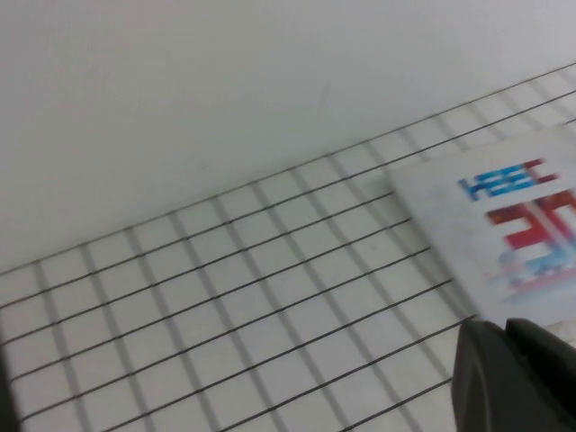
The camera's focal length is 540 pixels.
- the spot at pixel (79,319) depth estimate: 541 millimeters
- the spot at pixel (99,167) distance from lens: 517 millimeters
- the spot at pixel (219,259) to the spot at pixel (241,390) dist: 146 millimeters
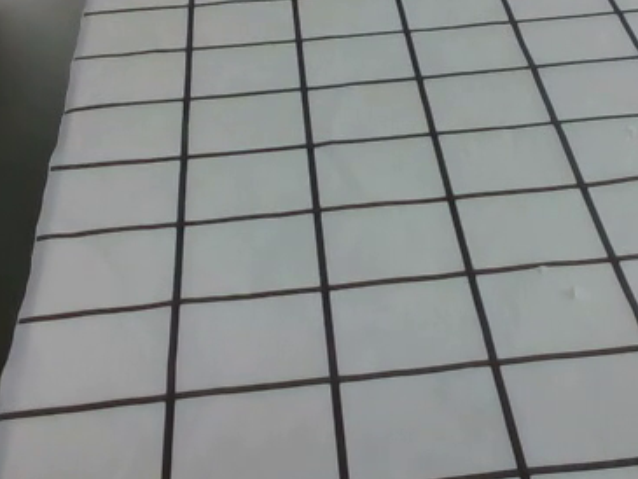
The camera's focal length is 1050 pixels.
- the spot at pixel (628,383) depth estimate: 325 millimeters
- the spot at pixel (472,170) distance from lens: 408 millimeters
- the spot at pixel (226,109) to the spot at pixel (472,170) dist: 111 millimeters
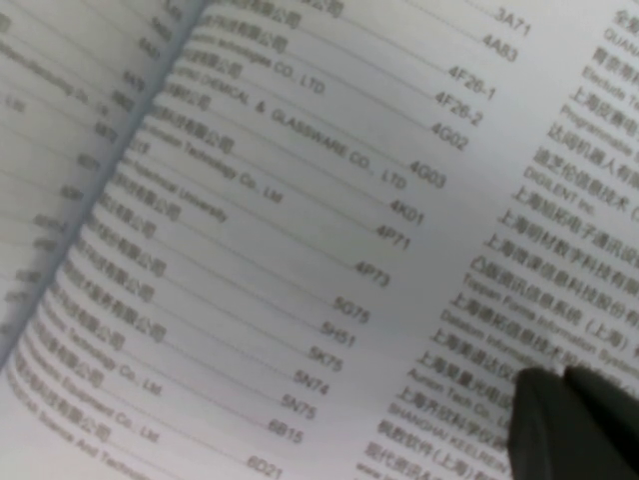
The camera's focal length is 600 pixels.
- the spot at pixel (504,377) depth estimate: 126 millimeters
- the spot at pixel (198,435) distance from lens: 129 millimeters
- the spot at pixel (188,406) to the spot at pixel (534,70) dist: 101 millimeters
